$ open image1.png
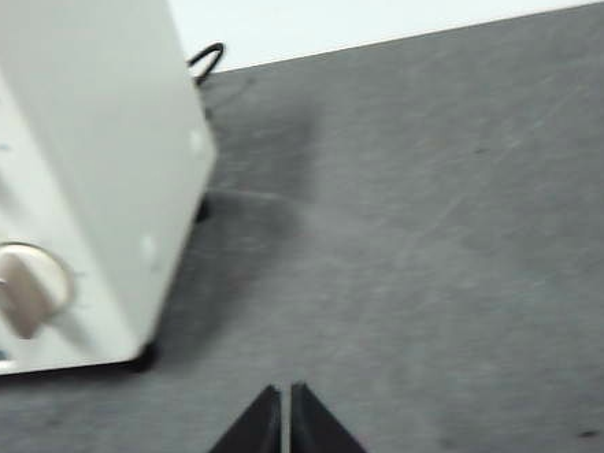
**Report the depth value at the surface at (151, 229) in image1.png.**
roughly 30.7 centimetres

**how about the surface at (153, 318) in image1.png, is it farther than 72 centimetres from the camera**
no

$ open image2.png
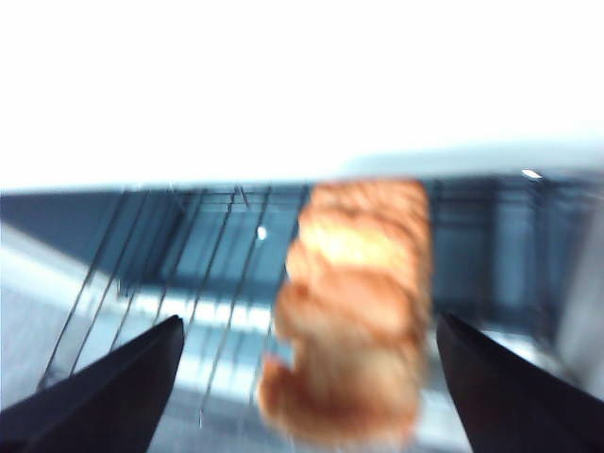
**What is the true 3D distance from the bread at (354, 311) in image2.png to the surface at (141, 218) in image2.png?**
roughly 21.8 centimetres

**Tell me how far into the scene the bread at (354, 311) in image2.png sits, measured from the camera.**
roughly 14.0 centimetres

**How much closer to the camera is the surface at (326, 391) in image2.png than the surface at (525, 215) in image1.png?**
23.4 centimetres

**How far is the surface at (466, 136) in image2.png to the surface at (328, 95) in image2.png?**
roughly 2.7 centimetres

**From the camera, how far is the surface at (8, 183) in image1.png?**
roughly 22.9 centimetres

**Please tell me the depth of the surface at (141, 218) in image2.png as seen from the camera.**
roughly 30.7 centimetres

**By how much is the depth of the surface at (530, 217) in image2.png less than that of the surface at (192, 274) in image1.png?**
14.2 centimetres

